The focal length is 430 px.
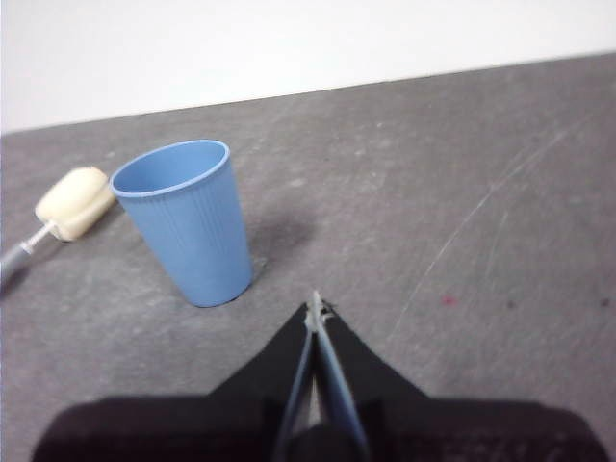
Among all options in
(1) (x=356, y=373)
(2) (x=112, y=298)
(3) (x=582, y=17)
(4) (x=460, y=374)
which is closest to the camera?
(1) (x=356, y=373)

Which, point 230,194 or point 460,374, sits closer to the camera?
point 460,374

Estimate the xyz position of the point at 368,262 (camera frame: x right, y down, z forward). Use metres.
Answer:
(0.041, 0.026, 0.339)

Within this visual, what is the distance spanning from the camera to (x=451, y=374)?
0.796 feet

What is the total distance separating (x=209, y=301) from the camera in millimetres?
325

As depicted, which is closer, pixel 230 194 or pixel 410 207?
pixel 230 194

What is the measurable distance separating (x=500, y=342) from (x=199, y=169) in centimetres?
24.1

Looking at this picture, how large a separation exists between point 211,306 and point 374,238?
143mm

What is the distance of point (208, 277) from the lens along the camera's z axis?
310mm

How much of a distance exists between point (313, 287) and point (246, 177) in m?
0.229

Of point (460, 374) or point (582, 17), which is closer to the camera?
point (460, 374)

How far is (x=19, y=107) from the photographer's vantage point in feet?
2.915

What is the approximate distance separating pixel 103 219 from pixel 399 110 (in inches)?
15.74

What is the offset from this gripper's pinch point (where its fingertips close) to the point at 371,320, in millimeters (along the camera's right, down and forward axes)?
(37, 35, 154)

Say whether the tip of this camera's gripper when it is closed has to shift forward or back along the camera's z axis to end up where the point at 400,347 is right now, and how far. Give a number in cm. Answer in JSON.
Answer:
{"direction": "forward", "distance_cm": 13.1}

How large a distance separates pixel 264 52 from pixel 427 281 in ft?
1.848

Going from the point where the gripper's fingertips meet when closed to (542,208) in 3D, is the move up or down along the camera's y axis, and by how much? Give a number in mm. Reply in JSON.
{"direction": "up", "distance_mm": 43}

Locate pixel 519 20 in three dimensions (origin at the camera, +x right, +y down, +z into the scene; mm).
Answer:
(294, -303, 630)

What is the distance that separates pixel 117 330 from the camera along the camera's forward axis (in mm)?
329

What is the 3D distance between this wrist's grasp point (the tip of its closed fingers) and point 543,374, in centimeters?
16.4

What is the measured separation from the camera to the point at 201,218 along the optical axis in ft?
0.919

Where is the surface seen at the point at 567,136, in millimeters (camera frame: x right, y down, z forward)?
(252, -94, 438)

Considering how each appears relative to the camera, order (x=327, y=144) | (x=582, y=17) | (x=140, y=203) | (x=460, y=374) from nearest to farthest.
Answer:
1. (x=460, y=374)
2. (x=140, y=203)
3. (x=327, y=144)
4. (x=582, y=17)

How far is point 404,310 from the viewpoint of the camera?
11.38 inches

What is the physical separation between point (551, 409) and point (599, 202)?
0.343 meters

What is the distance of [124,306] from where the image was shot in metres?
0.351

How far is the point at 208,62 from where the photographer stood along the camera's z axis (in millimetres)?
759
